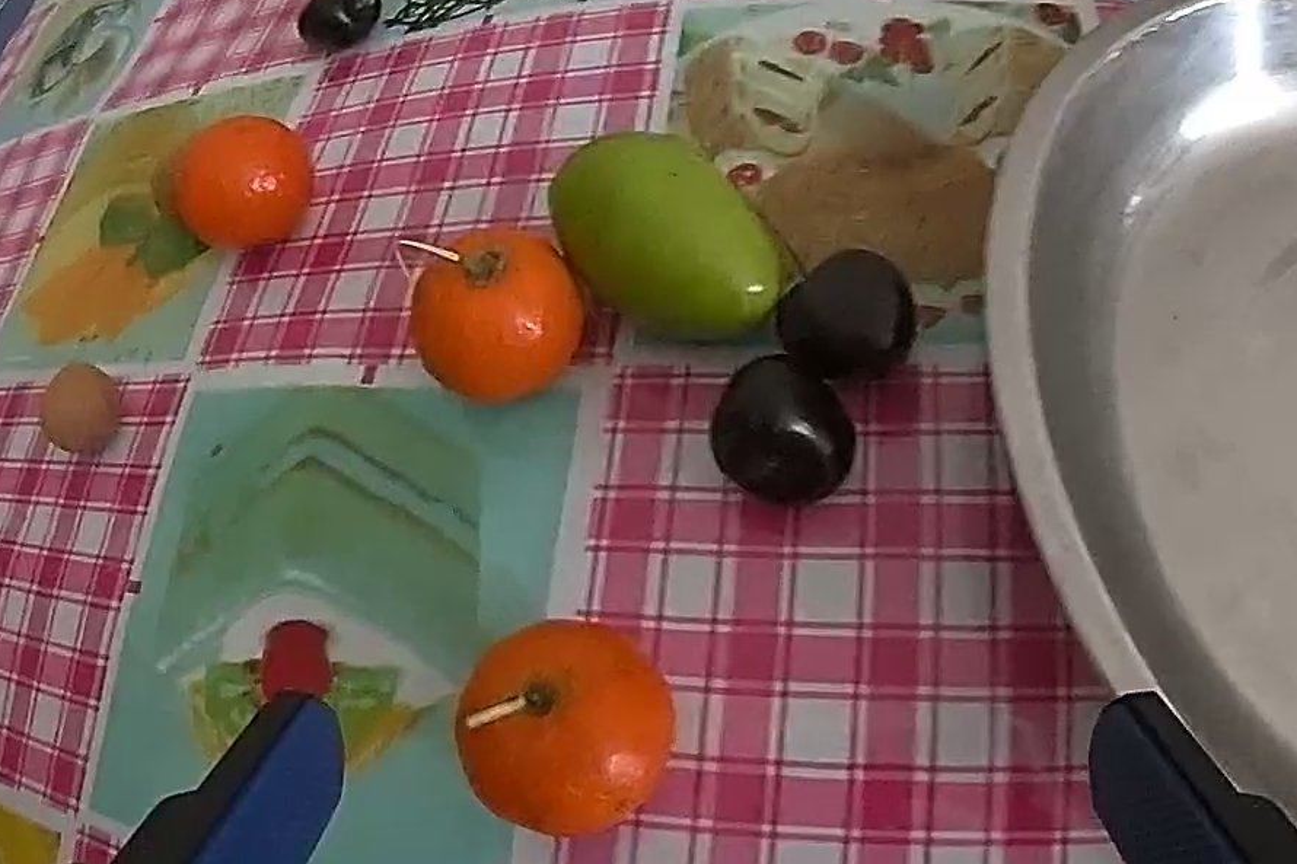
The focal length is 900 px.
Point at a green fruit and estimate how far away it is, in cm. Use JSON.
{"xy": [660, 235], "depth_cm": 17.2}
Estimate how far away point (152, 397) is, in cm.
21.9
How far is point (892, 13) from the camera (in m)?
0.229
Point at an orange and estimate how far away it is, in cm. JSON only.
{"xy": [564, 716], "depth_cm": 13.6}
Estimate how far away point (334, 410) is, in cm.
20.4
